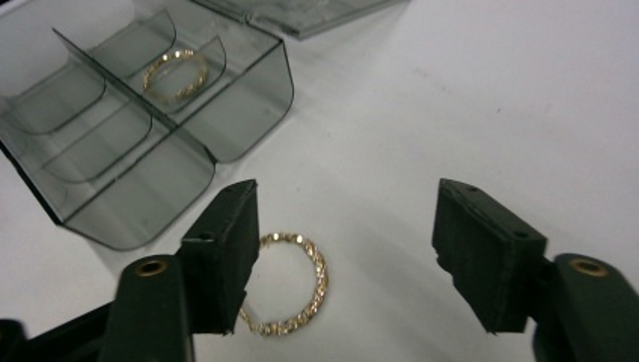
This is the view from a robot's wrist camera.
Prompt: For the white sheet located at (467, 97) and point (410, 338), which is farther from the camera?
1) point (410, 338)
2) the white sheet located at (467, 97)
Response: 2

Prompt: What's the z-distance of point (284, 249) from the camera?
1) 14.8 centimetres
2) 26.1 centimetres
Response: 1

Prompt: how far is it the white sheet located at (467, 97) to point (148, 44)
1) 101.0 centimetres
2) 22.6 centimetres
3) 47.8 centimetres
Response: 2

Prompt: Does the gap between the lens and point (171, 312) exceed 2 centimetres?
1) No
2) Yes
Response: 2

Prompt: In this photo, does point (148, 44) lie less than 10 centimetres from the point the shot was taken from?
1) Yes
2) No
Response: 2

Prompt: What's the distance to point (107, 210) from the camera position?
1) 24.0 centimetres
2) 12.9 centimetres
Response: 2

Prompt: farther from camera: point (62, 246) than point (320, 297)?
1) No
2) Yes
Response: 2

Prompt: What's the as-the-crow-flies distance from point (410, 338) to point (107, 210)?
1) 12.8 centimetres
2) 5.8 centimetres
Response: 1

